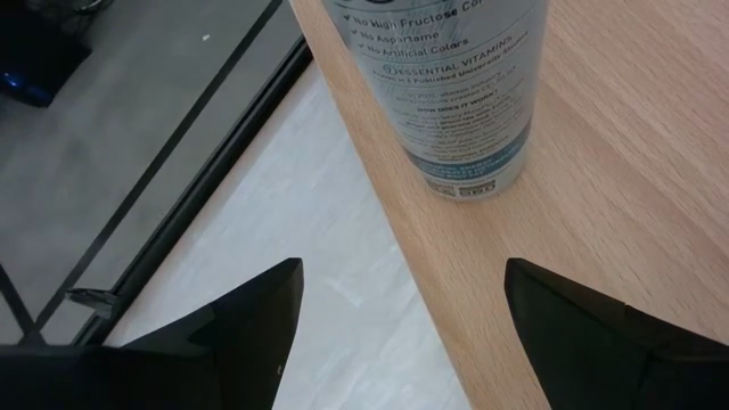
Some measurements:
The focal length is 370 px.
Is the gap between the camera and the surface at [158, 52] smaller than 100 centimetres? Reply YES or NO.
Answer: NO
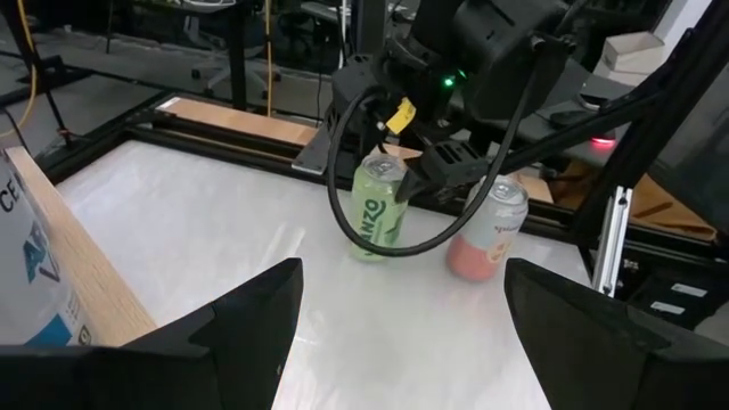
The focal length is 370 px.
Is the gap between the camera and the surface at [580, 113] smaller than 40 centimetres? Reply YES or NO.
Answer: NO
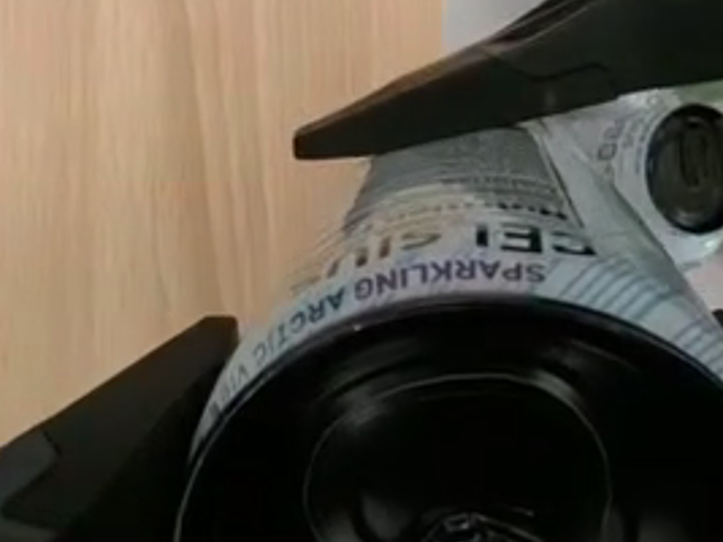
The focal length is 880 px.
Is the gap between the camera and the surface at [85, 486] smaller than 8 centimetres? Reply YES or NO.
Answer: YES
